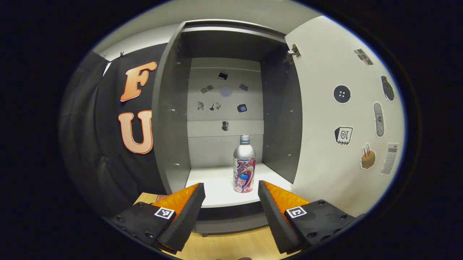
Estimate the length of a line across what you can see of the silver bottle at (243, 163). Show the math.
Real size: about 6.1 cm
Edge pixels: (233, 163), (255, 163)
Apparent size = 255 - 233 = 22 px
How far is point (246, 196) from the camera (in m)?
0.292
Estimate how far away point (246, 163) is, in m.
0.301
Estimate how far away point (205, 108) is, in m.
0.508
